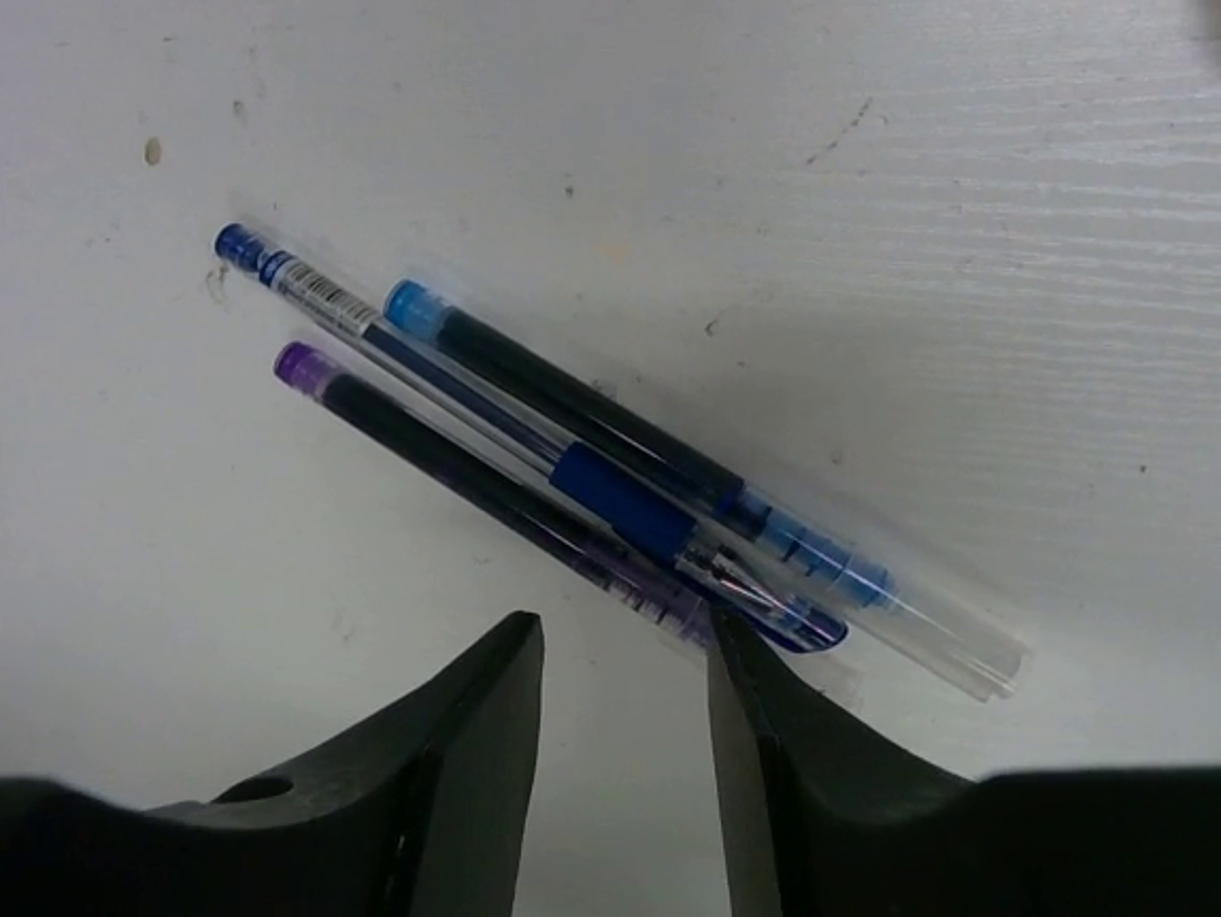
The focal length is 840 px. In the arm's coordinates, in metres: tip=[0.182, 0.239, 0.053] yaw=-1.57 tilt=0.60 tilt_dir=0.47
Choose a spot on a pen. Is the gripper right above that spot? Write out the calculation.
Pen: pixel (651, 522)
Where the gripper would land: (663, 572)
Offset right in the picture ≈ -0.001 m
Offset up in the picture ≈ 0.011 m
Picture right, in the arm's axes = (cos(yaw), sin(yaw)) = (cos(-1.57), sin(-1.57)) = (0.001, -1.000)
Picture up, in the arm's axes = (-sin(yaw), cos(yaw)) = (1.000, 0.001)
Move = offset right × picture right + offset up × picture up = -0.001 × (0.001, -1.000) + 0.011 × (1.000, 0.001) = (0.011, 0.001) m
New position = tip + move = (0.182, 0.239) + (0.011, 0.001) = (0.193, 0.240) m
Length of the move = √(0.011² + 0.001²) = 0.011 m
Lined up (within 0.02 m)? 0.011 < 0.02, so yes
